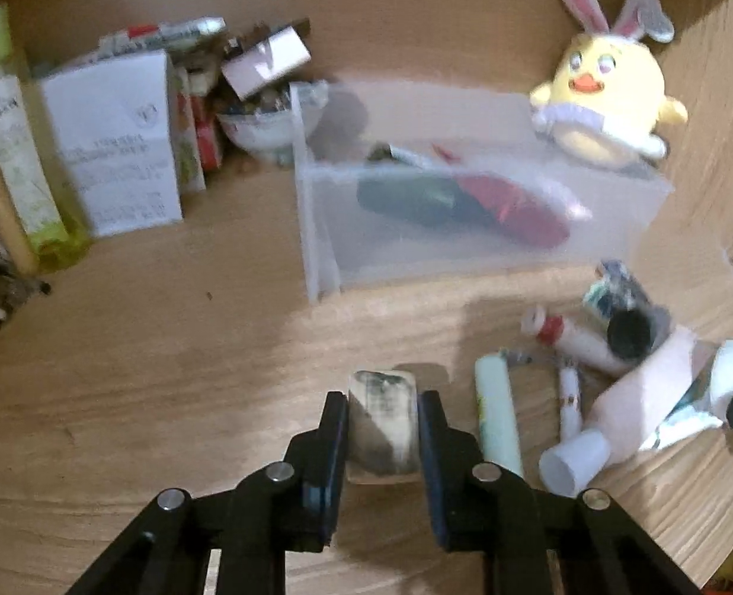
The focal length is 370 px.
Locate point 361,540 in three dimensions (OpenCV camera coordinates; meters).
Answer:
(-0.003, 0.091, 0.114)

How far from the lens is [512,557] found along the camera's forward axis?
4.9cm

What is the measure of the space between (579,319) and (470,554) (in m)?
0.15

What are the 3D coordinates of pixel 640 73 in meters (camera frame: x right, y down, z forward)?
(0.298, -0.256, 0.259)

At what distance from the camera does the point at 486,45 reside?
1.147 ft

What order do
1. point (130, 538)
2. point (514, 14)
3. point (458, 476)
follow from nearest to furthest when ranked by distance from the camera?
point (130, 538)
point (458, 476)
point (514, 14)

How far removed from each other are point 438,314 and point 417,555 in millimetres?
123

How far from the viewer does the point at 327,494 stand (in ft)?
0.24

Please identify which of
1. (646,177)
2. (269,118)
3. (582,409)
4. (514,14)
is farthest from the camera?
(514,14)

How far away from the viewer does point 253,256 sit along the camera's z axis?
0.22m

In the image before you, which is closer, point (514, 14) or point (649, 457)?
point (649, 457)

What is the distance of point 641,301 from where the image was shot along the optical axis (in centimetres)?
19.6

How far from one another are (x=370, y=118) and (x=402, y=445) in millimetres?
257

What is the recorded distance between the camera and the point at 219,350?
6.82 inches

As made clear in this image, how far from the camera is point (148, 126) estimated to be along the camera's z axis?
19.6cm

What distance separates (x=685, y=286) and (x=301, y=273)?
0.31 m

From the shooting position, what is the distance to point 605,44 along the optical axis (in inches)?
10.68

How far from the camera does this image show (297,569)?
0.10 meters

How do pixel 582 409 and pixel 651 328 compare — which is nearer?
pixel 651 328

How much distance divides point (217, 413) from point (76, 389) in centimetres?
9.3

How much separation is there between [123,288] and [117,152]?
0.330ft

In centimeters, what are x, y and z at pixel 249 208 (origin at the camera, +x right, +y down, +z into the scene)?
(-9.0, -6.9, 26.3)

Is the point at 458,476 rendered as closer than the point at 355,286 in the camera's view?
Yes
